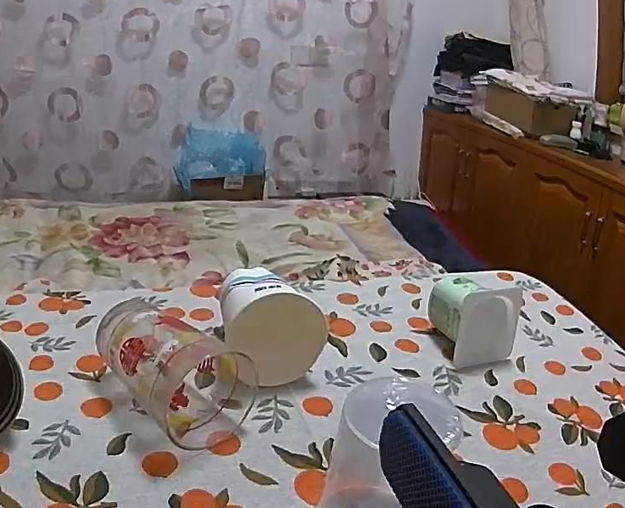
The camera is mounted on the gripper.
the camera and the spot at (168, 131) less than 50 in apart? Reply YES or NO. NO
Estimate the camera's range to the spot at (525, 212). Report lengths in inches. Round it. 71 in, roughly.
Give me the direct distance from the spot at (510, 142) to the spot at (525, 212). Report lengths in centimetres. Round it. They're about 27 cm apart.
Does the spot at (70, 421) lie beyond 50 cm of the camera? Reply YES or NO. NO
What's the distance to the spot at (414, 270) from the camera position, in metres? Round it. 1.23 m or so.
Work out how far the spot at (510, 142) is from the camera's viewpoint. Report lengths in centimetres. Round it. That's 185 cm.
